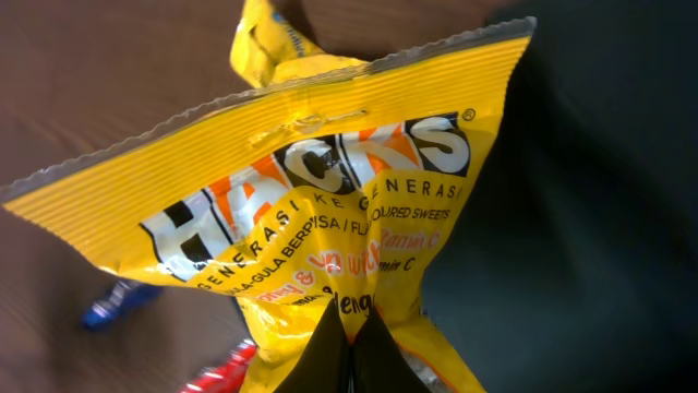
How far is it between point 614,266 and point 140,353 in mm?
356

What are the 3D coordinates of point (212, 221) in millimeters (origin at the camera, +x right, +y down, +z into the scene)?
(-38, 7, 100)

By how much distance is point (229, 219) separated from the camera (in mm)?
99

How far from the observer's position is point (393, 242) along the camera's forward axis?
0.316ft

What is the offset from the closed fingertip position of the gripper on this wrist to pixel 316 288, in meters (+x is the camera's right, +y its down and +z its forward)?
(-0.008, -0.009, 0.002)

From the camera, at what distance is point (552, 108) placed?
0.217 meters

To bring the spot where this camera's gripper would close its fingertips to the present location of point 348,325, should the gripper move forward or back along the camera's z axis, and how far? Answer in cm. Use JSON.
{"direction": "back", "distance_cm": 2.0}

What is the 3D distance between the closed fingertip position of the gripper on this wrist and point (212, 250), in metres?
0.042

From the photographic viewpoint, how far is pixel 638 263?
19.8cm

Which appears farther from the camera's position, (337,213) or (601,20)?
(601,20)

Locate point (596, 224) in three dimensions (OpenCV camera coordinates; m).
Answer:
(0.146, 0.017, 0.205)

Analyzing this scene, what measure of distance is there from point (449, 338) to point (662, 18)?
0.748 ft

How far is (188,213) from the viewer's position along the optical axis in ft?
0.330

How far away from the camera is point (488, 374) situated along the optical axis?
21.6cm

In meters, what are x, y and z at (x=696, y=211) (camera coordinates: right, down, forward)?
(0.192, 0.009, 0.193)

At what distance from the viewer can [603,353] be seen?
0.200m

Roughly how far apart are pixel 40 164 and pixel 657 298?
0.513 m

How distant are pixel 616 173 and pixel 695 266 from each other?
62 mm

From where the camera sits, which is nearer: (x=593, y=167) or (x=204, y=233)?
(x=204, y=233)

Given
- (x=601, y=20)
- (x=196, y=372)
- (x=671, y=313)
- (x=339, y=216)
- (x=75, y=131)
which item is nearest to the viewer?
(x=339, y=216)

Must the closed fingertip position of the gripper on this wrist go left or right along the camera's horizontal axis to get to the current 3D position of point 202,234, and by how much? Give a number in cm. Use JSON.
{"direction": "left", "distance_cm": 4.0}

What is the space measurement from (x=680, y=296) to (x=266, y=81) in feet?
0.940

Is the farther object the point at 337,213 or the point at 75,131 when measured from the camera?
the point at 75,131

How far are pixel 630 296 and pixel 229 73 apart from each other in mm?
317

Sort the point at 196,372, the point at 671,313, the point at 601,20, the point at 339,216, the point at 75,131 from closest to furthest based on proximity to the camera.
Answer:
the point at 339,216 < the point at 671,313 < the point at 601,20 < the point at 196,372 < the point at 75,131

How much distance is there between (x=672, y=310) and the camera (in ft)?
0.631

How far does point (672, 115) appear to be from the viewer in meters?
0.199
